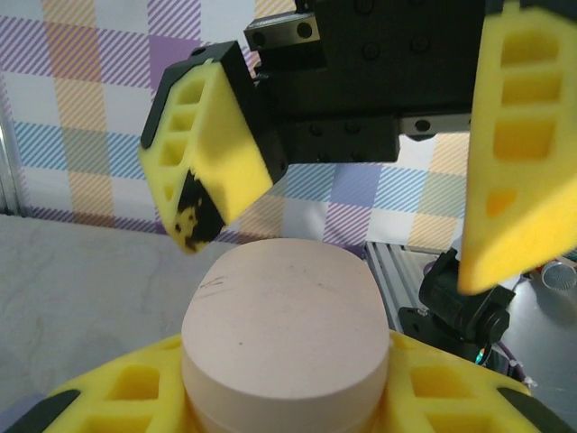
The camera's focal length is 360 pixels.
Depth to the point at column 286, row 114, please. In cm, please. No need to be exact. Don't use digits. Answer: fifteen centimetres
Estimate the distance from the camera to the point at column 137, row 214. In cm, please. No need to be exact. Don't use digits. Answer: seventy-four centimetres
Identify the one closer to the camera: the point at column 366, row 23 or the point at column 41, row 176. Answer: the point at column 366, row 23
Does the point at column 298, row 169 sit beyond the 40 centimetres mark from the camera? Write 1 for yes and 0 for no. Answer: 1
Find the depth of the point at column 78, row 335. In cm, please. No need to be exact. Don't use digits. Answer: forty-three centimetres
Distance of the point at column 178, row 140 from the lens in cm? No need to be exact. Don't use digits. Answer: eleven centimetres
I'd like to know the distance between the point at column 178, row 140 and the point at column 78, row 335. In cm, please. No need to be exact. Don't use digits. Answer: forty-two centimetres
